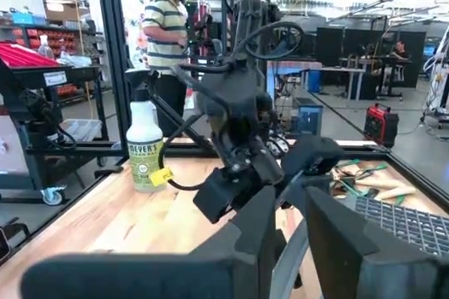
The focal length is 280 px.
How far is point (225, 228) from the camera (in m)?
0.07
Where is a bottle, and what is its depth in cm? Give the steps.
Pixel: (143, 134)
Edges: (142, 88), (147, 192)
Apparent span = sqrt((147 - 142)**2 + (192 - 88)**2) = 104 px
Actual span ~ 20.8 cm
Depth = focal length * actual span / apparent span = 280 * 20.8 / 104 = 56.0 cm
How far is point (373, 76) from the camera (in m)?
5.08
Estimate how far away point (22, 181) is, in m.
1.70
